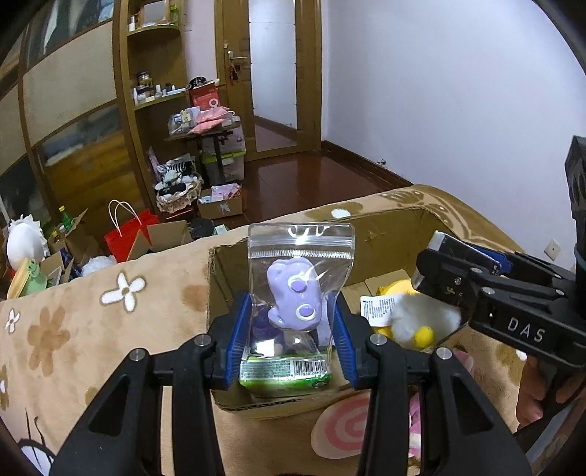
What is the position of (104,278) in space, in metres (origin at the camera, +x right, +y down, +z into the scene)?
(-0.337, 0.072, 0.302)

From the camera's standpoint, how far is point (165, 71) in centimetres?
88.1

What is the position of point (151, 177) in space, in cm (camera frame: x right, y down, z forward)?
(-76.5, -34.2, 105.2)

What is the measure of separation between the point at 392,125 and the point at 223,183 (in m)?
1.17

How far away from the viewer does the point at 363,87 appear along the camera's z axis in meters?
1.34

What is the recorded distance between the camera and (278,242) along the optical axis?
125 millimetres

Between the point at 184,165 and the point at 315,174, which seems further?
the point at 315,174

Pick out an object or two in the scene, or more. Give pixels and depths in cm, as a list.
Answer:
- red bag (128,238): 63.9 cm
- pink swirl cushion (344,428): 11.9 cm
- purple soft toy (296,293): 11.2 cm
- green packet (286,373): 15.3 cm
- open cardboard box (388,227): 23.6 cm

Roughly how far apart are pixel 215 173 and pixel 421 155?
4.262 ft

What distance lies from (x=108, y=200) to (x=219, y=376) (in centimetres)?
141.7

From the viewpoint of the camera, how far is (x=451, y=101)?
2.653ft

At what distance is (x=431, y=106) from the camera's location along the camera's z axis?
939mm

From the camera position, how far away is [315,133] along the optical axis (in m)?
1.96

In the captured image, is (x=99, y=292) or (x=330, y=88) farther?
(x=330, y=88)

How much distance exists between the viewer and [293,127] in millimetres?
1879

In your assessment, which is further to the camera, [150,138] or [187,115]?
[150,138]

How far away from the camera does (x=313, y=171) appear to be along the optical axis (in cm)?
171.9

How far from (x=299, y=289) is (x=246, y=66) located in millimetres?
1862
